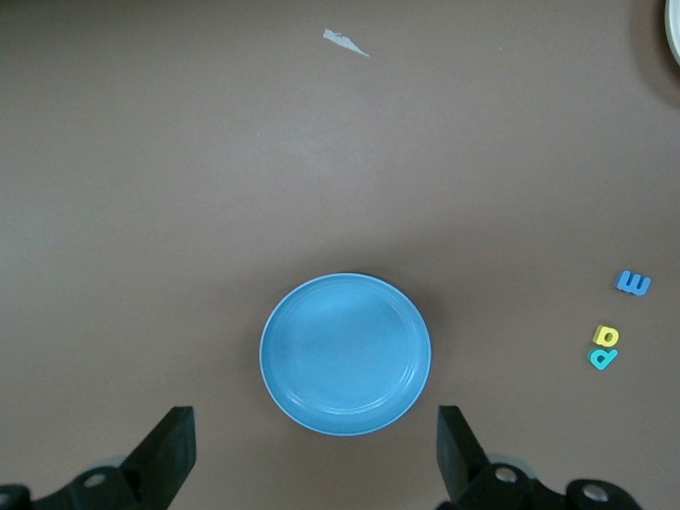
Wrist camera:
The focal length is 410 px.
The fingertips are 32.3 cm off the work surface.
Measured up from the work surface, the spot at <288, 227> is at 0.0 cm.
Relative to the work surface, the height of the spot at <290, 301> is 1.6 cm.
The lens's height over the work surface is 47.7 cm.
